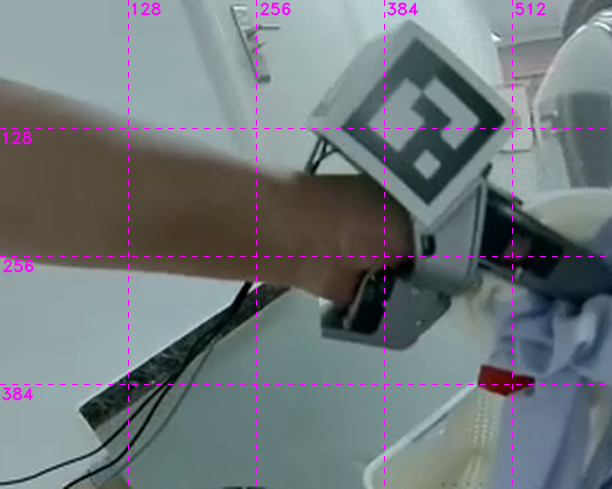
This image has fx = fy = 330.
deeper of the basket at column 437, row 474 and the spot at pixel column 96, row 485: The spot at pixel column 96, row 485
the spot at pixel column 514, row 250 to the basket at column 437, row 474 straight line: 17in
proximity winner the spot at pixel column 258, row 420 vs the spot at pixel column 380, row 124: The spot at pixel column 380, row 124
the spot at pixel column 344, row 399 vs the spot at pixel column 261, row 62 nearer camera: The spot at pixel column 344, row 399
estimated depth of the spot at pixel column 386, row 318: 7in
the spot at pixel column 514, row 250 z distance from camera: 6in
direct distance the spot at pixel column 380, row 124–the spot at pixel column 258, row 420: 29in
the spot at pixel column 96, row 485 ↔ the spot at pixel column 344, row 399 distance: 30in
